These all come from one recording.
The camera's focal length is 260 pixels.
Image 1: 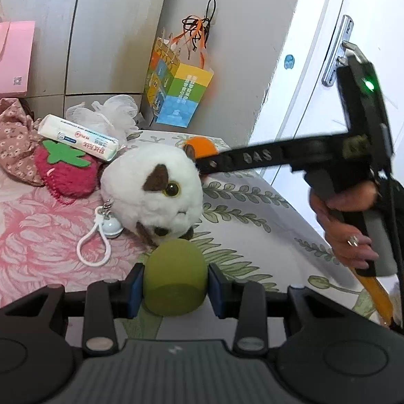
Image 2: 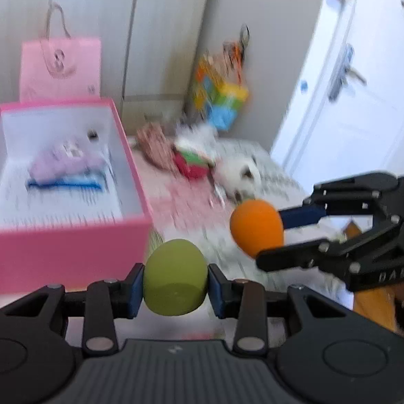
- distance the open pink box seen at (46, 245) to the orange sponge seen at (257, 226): 0.172 meters
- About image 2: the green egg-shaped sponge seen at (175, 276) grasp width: 0.034 meters
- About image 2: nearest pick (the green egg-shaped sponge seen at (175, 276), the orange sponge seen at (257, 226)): the green egg-shaped sponge
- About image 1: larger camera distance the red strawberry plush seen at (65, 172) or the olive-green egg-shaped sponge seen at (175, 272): the red strawberry plush
